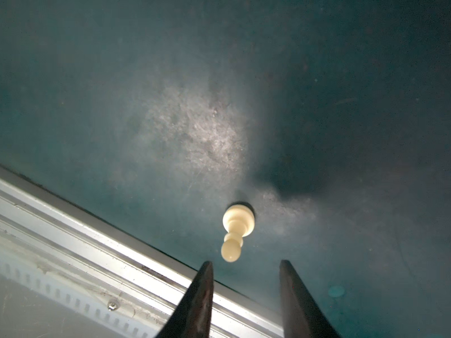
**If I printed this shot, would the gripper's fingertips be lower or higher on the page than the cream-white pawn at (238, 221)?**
lower

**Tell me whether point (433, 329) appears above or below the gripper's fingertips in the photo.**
below

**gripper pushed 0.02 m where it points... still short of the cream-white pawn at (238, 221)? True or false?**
true

